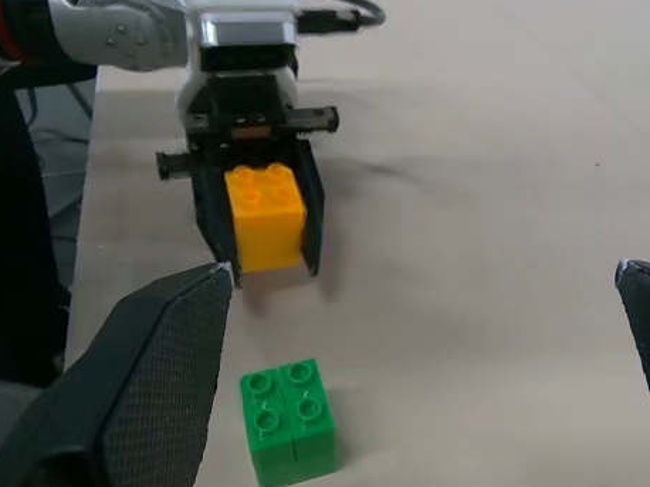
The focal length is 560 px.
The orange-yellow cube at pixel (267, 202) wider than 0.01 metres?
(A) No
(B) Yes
(B)
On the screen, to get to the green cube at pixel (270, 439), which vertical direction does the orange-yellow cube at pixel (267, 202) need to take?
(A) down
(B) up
(A)
